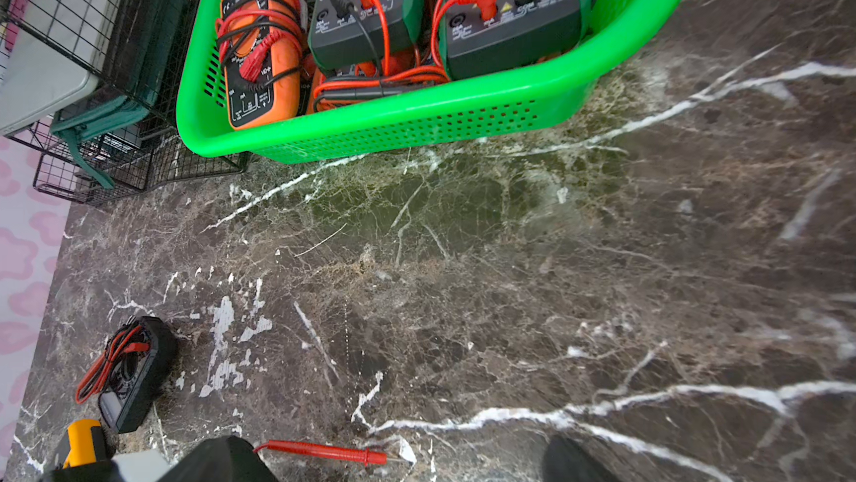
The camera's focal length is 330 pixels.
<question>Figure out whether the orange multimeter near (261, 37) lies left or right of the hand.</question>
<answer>I'm going with left.</answer>
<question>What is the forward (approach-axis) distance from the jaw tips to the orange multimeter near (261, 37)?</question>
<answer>10.4 inches or so.</answer>
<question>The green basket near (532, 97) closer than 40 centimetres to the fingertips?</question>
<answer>yes</answer>
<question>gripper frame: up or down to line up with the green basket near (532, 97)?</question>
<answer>The gripper should go up.</answer>
